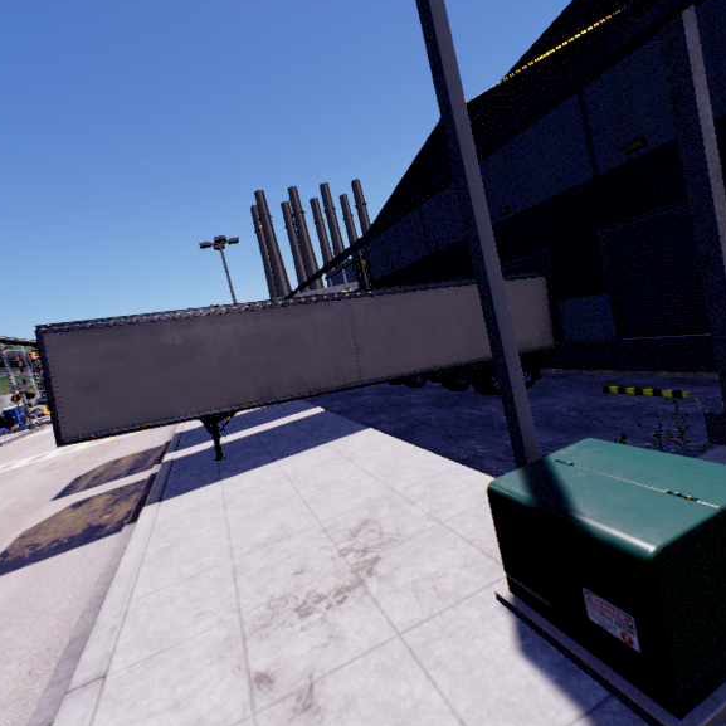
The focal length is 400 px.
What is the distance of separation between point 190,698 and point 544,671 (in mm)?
2776

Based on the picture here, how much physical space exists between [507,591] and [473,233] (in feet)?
10.6

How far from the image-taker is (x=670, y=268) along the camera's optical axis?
11214mm

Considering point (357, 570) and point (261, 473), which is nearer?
point (357, 570)

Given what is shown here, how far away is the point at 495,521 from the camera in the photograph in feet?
11.5

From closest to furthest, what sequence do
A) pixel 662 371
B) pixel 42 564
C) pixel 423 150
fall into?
pixel 42 564, pixel 662 371, pixel 423 150

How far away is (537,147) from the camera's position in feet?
44.7

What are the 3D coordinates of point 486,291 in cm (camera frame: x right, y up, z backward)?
(118, 69, -390)

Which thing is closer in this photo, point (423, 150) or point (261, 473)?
point (261, 473)

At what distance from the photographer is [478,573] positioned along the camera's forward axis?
4036 millimetres

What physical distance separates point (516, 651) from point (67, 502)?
12397mm

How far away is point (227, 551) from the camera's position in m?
5.62

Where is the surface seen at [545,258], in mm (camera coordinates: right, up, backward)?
(6609, 3810, -14788)

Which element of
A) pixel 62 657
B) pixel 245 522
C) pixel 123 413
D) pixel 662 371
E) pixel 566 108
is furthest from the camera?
pixel 662 371

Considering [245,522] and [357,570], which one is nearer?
[357,570]

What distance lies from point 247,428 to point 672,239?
45.6 feet

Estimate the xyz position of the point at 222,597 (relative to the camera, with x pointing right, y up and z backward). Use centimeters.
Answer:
(-162, -267, -459)

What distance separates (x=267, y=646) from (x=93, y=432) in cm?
807

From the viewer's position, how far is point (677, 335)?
37.7 ft

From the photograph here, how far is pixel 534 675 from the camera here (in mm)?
2881

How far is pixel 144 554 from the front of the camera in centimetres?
612

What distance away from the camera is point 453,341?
13.2m

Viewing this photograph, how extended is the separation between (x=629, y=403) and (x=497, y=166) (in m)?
9.96
